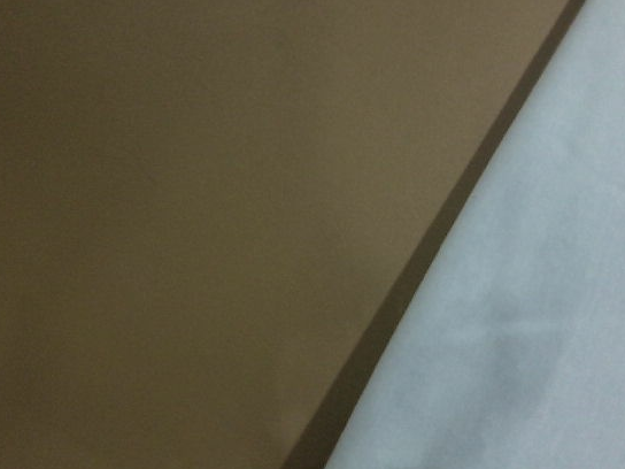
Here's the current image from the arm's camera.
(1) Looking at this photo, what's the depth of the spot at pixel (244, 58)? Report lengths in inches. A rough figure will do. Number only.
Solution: 7
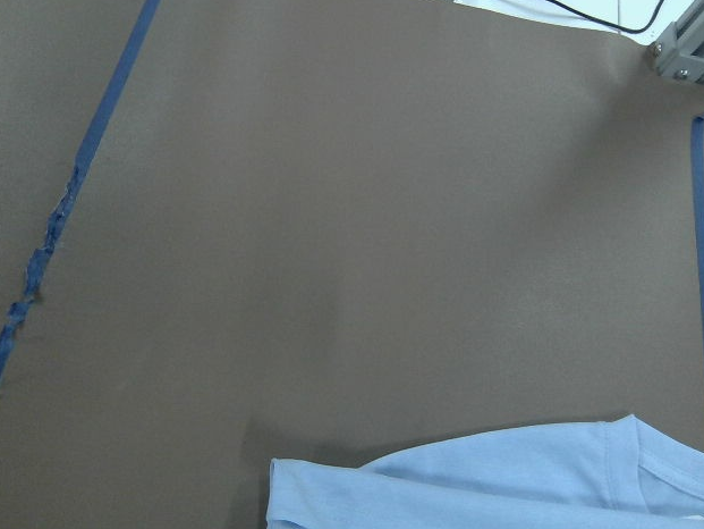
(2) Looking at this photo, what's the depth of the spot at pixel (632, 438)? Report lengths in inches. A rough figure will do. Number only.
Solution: 12
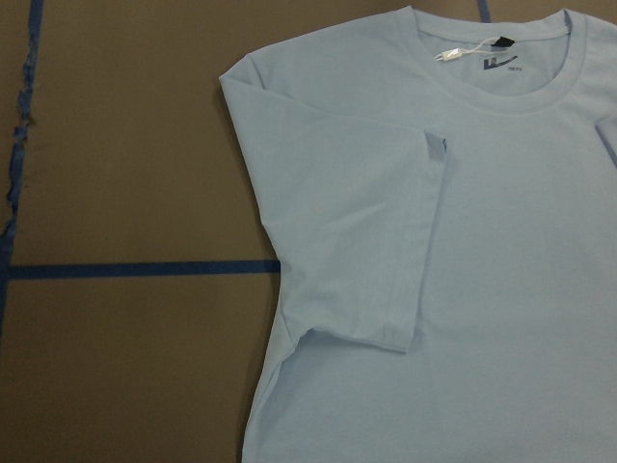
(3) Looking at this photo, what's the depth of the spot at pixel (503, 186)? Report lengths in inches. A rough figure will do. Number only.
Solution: 15
